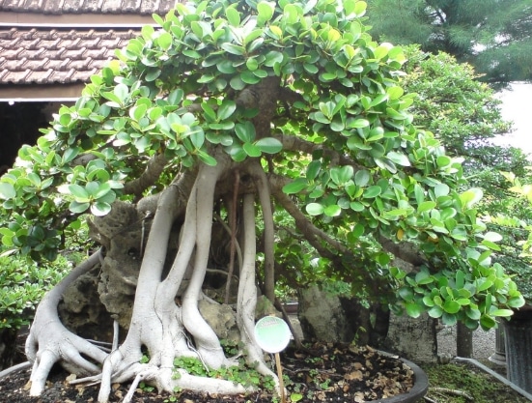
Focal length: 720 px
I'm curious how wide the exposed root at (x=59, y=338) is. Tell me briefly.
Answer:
0.17 m or so.
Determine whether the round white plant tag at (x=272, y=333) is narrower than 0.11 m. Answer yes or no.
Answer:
yes
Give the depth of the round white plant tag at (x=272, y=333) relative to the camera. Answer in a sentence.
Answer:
It's about 1.37 m away.
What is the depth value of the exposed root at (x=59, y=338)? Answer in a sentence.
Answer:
The exposed root at (x=59, y=338) sits about 1.61 m away.
